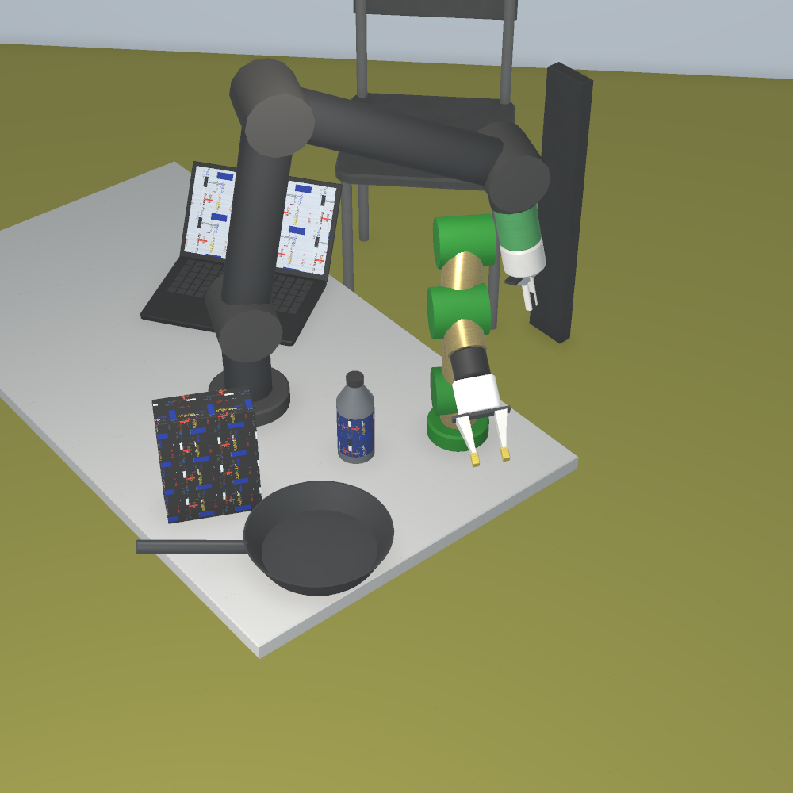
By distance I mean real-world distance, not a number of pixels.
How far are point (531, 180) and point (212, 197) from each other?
2.476 feet

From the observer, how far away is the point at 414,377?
2882 millimetres

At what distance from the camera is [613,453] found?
3.814 meters

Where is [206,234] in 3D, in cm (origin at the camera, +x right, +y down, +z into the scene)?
(-37.7, -32.2, 314.1)

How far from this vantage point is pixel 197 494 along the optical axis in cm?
256.2

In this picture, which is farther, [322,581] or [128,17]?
[128,17]

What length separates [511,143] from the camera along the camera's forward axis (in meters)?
2.659

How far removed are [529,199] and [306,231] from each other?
572 millimetres

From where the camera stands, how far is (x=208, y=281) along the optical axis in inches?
121.55

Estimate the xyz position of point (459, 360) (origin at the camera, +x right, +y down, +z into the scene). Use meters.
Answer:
(0.097, -0.056, 2.441)

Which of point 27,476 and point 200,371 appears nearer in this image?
point 200,371

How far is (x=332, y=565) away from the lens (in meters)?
2.512

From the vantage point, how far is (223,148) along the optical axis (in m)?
4.893

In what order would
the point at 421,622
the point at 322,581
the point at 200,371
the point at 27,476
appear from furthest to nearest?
the point at 27,476, the point at 421,622, the point at 200,371, the point at 322,581

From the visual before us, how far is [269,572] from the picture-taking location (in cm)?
250.1

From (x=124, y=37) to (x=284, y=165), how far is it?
3082 mm

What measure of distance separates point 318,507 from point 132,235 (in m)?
0.905

